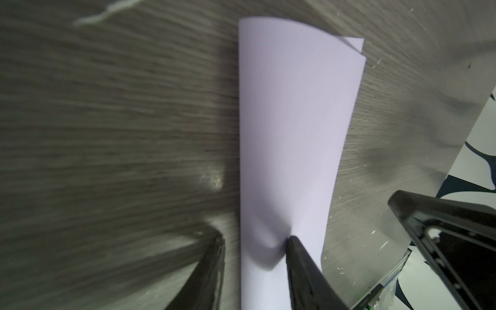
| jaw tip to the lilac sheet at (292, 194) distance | 1.4 inches. |
